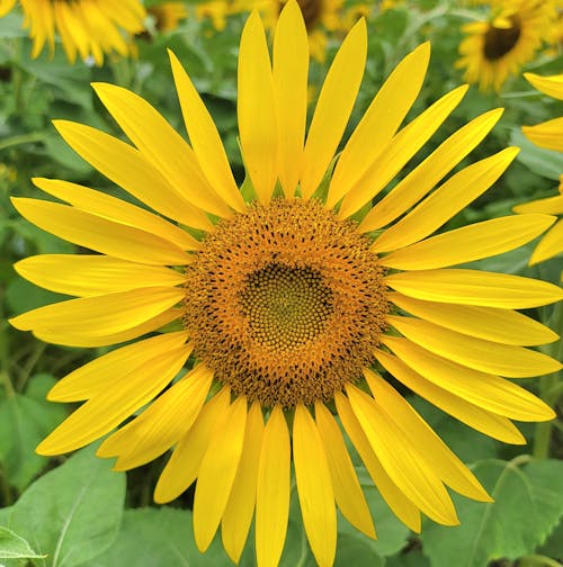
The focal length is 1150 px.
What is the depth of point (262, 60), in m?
0.418
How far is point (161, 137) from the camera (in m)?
0.427
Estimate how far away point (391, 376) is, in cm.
46.4
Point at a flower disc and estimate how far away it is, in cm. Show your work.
Location: (285, 303)
Edge pixels: (271, 201), (303, 402)
Apparent size = √((303 - 271)² + (402 - 201)²) = 204 px
Actual size ≈ 8.1 cm
Depth = focal length · actual size / apparent size = 1150 · 8.1 / 204 = 45.7 cm
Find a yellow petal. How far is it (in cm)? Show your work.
Location: (257, 110)
Edge pixels: (252, 14), (264, 203)
Apparent size = √((264 - 252)² + (203 - 14)²) = 189 px
Actual size ≈ 7.0 cm
Depth = focal length · actual size / apparent size = 1150 · 7.0 / 189 = 42.6 cm
